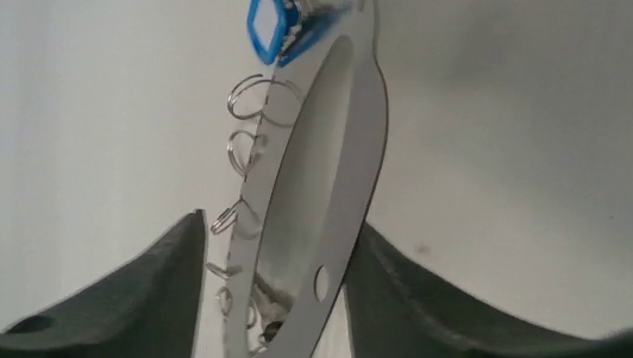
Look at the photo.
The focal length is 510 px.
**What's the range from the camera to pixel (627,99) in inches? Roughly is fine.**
6in

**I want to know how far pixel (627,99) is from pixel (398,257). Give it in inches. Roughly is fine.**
3in

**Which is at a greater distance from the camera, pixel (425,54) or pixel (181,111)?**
pixel (181,111)

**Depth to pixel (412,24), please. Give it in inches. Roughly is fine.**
7in

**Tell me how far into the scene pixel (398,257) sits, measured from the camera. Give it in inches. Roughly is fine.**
4in

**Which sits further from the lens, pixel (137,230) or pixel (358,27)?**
pixel (137,230)

